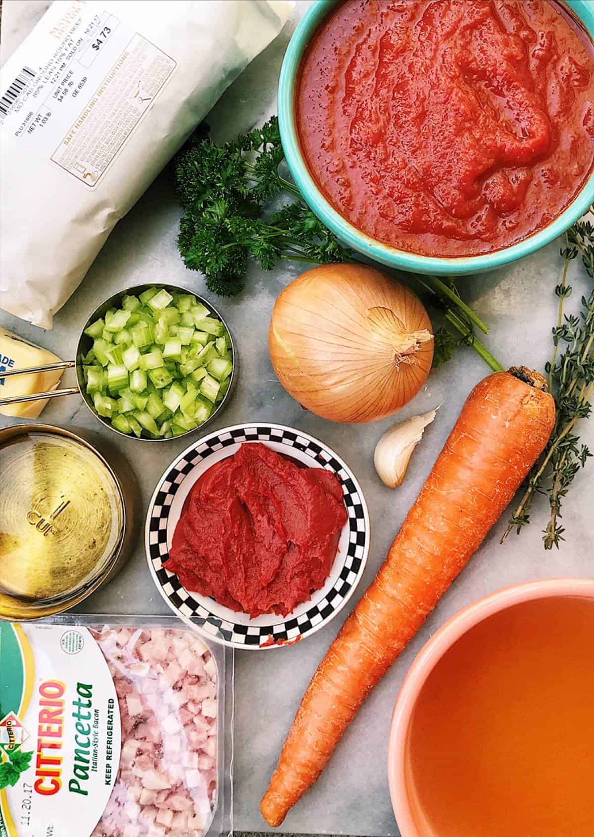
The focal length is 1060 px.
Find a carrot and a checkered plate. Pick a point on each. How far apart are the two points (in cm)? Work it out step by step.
Carrot: pixel (418, 568), depth ~ 48.3 cm
Checkered plate: pixel (207, 606), depth ~ 48.6 cm
Difference across the image ~ 9.8 cm
Depth difference = 48.6 - 48.3 = 0.3 cm
Total distance = sqrt(difference across the image**2 + depth difference**2) = sqrt(9.8**2 + 0.3**2) = 9.8 cm
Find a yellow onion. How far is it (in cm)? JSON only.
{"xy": [349, 343], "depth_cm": 44.7}
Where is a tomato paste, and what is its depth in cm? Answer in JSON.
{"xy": [259, 532], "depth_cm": 47.7}
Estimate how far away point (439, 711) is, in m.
0.457
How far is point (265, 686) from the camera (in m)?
0.504
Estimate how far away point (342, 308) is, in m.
0.450
